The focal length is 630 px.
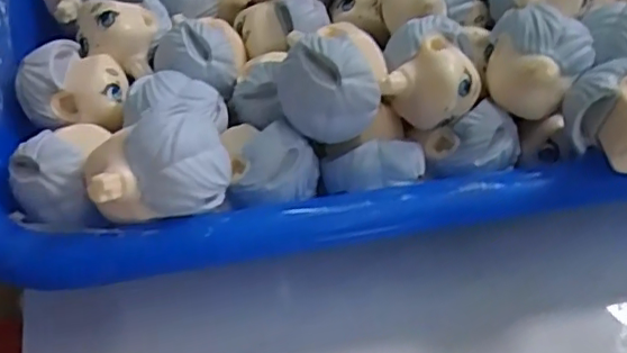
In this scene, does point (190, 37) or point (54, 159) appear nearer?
point (54, 159)

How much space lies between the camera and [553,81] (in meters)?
0.142

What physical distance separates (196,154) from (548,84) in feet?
0.264

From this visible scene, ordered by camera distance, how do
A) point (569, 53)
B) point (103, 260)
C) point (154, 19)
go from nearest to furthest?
point (103, 260)
point (569, 53)
point (154, 19)

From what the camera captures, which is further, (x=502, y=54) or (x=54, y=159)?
(x=502, y=54)

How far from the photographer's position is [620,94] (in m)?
0.134

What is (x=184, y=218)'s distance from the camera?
0.126 m

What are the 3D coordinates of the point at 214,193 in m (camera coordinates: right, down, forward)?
(-0.020, 0.004, 0.127)

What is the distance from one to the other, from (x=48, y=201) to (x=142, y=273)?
0.024 m

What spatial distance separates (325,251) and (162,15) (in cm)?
8.4

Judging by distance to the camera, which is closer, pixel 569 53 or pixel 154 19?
pixel 569 53

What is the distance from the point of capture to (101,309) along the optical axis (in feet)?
0.413

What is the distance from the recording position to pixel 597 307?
157 millimetres

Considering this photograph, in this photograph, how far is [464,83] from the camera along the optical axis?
0.140m

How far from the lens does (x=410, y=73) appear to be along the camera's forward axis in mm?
140

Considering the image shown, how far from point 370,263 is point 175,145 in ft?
0.164

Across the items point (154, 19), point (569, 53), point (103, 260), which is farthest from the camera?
point (154, 19)

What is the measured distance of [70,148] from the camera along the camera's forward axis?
0.130 m

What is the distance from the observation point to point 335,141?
141 millimetres

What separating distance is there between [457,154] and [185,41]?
0.073 metres

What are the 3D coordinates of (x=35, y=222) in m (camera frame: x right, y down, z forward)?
(-0.055, 0.009, 0.125)

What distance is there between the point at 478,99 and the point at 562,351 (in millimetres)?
62

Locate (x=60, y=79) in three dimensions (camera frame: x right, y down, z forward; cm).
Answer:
(-6.0, -2.3, 14.8)
